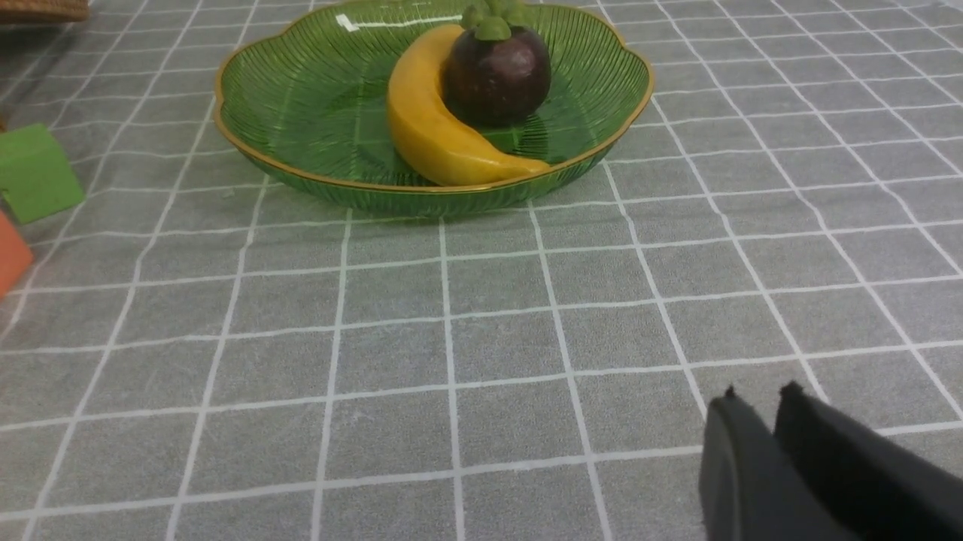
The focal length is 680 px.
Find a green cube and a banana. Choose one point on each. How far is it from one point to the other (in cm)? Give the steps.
Green cube: at (41, 190), depth: about 36.5 cm
Banana: at (446, 151), depth: about 35.9 cm
Offset in the image plane: about 21.7 cm
Depth offset = 36.5 - 35.9 = 0.6 cm
Total distance = sqrt(offset in the image plane^2 + depth offset^2) = sqrt(21.7^2 + 0.6^2) = 21.7 cm
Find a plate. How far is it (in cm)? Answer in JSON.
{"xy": [299, 83], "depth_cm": 44.1}
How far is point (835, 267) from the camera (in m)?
0.327
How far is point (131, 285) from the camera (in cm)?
32.9
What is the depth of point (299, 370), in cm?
28.7
